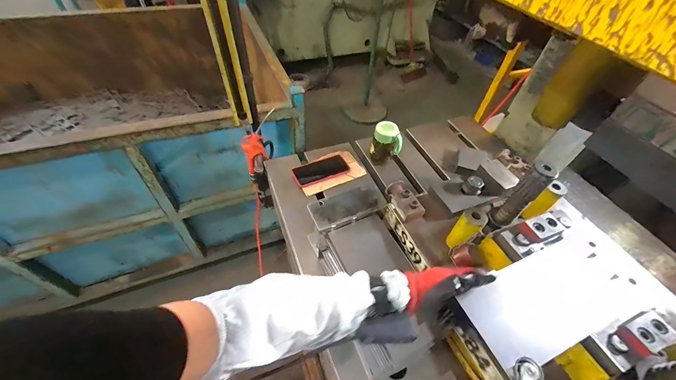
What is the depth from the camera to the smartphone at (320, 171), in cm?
83.5
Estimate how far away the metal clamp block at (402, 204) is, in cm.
60.1
